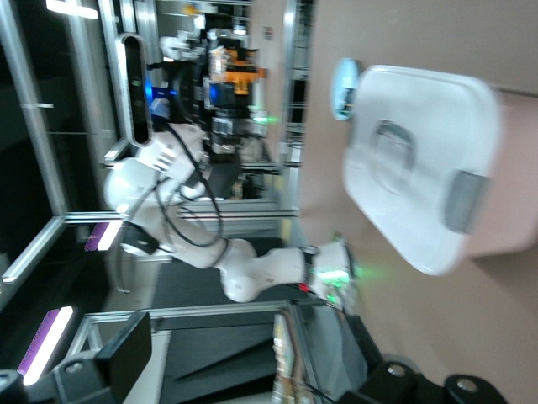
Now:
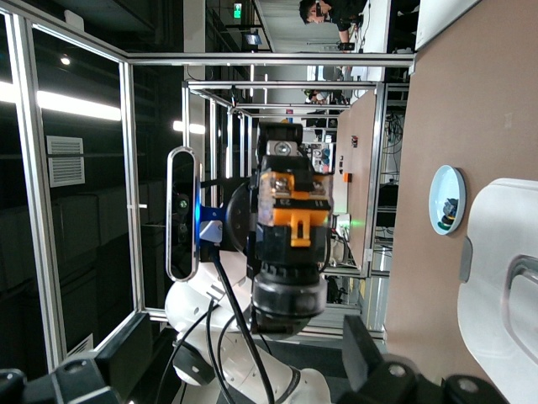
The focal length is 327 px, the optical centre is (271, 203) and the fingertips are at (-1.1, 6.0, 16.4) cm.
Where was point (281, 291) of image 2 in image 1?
[232, 121]
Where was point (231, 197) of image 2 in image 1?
[176, 77]
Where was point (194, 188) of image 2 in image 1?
[143, 71]
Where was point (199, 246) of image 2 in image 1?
[153, 118]
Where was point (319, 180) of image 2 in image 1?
[249, 55]
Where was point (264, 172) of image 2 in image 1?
[214, 49]
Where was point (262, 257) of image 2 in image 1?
[217, 105]
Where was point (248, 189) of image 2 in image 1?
[193, 68]
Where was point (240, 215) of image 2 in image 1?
[187, 89]
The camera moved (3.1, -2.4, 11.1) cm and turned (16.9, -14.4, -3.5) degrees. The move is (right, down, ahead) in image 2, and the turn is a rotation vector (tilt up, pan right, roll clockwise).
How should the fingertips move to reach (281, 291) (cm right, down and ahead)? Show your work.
Match in image 1: (232, 121)
Lens distortion: small
Without the rotation = (232, 121) rotated by (-16.9, 14.4, 3.5) degrees = (317, 220)
Shift in y = 220 - 291 = -71 px
Pixels from centre = 220 - 203 = 17 px
Depth = (focal length · move down - pixels from centre · move ahead) / shift = (327 · (-2.4) - 17 · 11.1) / (-71) = (-784.8 - 188.7) / (-71) = -973.5 / (-71) = 13.7 cm
Right of the camera = (x - centre x) · depth / focal length = (281 - 271) · 13.7 / 327 = 0.4 cm
Down from the camera = (y - centre y) · depth / focal length = (291 - 203) · 13.7 / 327 = 3.7 cm
Offset = (right, down, depth) - fingertips = (0.4, 3.7, 13.7) - (-1.1, 6.0, 16.4) = (1.5, -2.3, -2.7) cm
Between the fingers? no
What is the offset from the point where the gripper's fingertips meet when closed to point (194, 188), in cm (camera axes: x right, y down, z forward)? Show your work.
Match in image 1: (143, 71)
Lens distortion: small
Without the rotation = (143, 71) rotated by (-16.9, 14.4, 3.5) degrees = (241, 174)
Shift in x = 241 - 194 = 47 px
Pixels from centre = 241 - 271 = -30 px
Depth = (focal length · move right - pixels from centre · move ahead) / shift = (327 · 3.1 - (-30) · 11.1) / 47 = (1013.7 - (-333)) / 47 = 1346.7 / 47 = 28.7 cm
Right of the camera = (x - centre x) · depth / focal length = (194 - 271) · 28.7 / 327 = -6.8 cm
Down from the camera = (y - centre y) · depth / focal length = (188 - 203) · 28.7 / 327 = -1.3 cm
Offset = (right, down, depth) - fingertips = (-6.8, -1.3, 28.7) - (-1.1, 6.0, 16.4) = (-5.7, -7.3, 12.3) cm
Between the fingers? no
